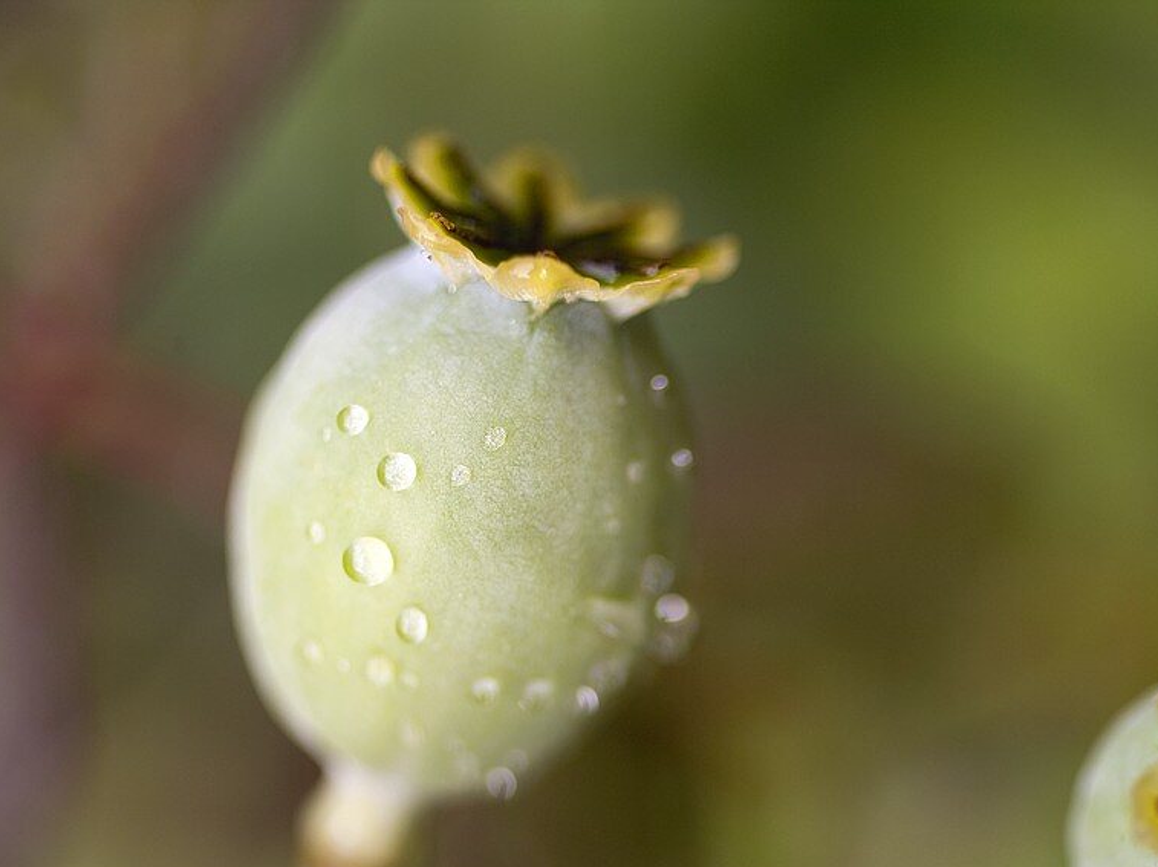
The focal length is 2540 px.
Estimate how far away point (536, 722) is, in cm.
14.2
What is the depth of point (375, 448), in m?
0.13
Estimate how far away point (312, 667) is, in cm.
14.0
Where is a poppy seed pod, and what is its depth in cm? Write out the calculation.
Position in the image: (471, 482)
Endpoints: (386, 785), (552, 164)
Size in pixels = √((552 − 386)² + (785 − 164)²) = 643 px
Actual size ≈ 3.4 cm
Depth = focal length × actual size / size in pixels = 2540 × 3.4 / 643 = 13.4 cm
